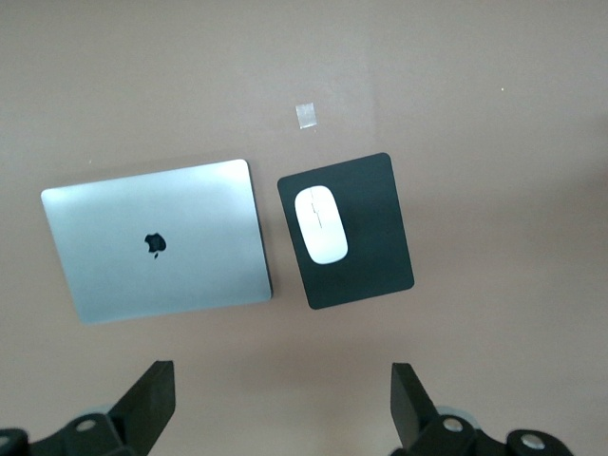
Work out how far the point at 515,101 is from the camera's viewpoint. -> around 49.1 centimeters
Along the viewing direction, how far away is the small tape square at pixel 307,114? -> around 50.1 centimeters
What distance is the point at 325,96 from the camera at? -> around 49.5 centimeters
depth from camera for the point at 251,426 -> around 61.5 centimeters
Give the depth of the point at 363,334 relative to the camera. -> around 57.3 centimeters
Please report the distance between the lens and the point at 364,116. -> around 49.9 centimeters
